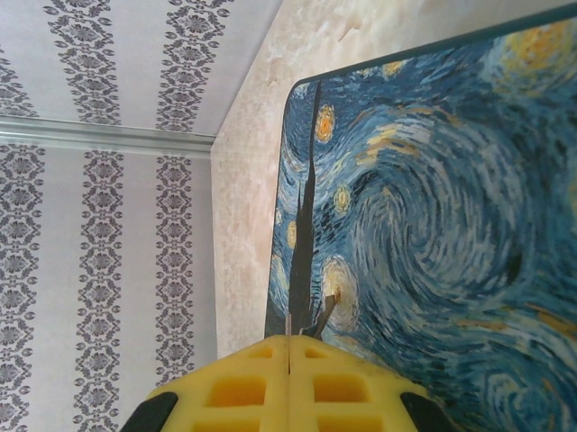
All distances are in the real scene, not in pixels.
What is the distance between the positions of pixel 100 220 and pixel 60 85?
0.246 m

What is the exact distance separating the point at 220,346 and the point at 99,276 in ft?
0.866

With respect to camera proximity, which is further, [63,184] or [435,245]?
[63,184]

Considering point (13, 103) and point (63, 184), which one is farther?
point (63, 184)

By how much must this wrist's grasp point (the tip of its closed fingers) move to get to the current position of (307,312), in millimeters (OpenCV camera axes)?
(6, -2, 35)

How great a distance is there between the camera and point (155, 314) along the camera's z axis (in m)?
0.681

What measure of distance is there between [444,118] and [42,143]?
77.8 centimetres

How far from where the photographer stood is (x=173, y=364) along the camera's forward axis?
2.211ft

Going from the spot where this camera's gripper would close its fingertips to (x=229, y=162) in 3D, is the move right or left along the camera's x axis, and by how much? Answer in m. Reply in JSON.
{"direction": "left", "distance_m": 0.096}

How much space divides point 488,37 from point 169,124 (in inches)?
27.96

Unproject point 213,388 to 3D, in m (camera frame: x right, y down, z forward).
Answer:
(-0.015, 0.033, 0.068)

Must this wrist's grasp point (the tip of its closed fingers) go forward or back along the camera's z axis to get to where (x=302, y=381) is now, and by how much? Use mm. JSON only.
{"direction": "back", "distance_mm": 25}

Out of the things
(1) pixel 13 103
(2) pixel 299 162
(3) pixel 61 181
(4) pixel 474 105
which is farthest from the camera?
(3) pixel 61 181

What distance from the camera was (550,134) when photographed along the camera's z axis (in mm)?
58

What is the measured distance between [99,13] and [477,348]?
51.5 cm

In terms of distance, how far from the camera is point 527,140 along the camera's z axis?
61 mm

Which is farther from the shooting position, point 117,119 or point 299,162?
point 117,119

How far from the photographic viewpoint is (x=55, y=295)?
2.054ft

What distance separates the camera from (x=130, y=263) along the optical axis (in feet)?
2.243

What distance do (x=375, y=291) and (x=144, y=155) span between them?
28.75 inches

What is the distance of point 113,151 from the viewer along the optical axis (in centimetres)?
71.0

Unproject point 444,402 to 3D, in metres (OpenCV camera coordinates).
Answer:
(0.033, 0.039, 0.075)

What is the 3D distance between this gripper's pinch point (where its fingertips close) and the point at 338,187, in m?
0.050

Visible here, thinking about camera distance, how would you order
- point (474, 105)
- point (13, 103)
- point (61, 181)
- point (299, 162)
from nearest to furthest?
point (474, 105)
point (299, 162)
point (13, 103)
point (61, 181)

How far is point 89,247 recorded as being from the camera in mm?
662

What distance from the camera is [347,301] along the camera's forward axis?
0.343ft

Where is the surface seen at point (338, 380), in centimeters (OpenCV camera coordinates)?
(1.0, 3.2, 7.1)
